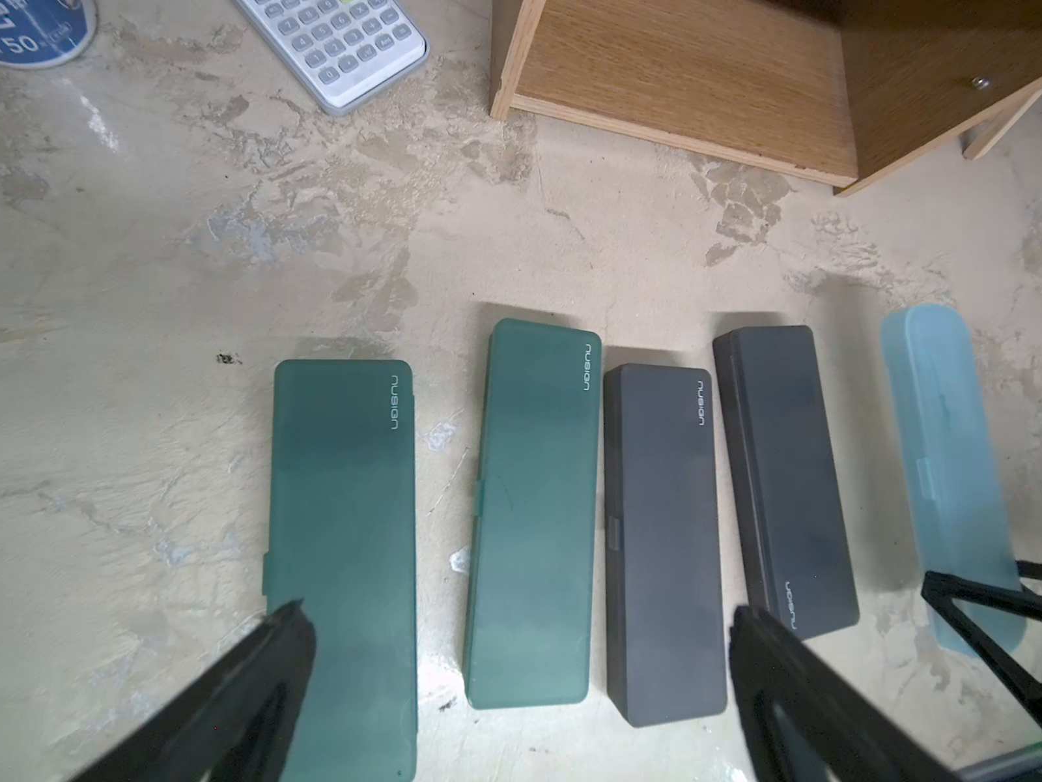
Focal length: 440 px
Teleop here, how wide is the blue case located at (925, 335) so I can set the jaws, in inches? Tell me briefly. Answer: I'd say 2.5 inches.
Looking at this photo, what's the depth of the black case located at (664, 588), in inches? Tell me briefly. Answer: That's 10.2 inches.
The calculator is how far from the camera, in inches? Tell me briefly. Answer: It's about 10.3 inches away.
